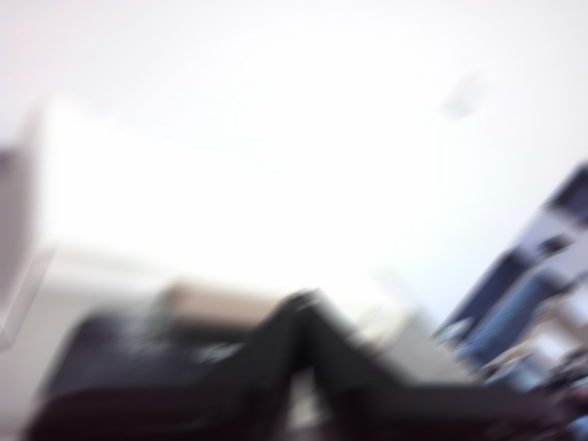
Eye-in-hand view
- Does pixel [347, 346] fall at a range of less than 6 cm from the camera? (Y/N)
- N.
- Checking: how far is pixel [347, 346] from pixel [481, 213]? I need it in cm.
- 136.0 cm.
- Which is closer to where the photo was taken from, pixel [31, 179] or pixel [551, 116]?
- Pixel [31, 179].
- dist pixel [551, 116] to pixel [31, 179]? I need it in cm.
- 131.0 cm.
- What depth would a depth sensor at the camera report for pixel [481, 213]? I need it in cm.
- 133.0 cm.
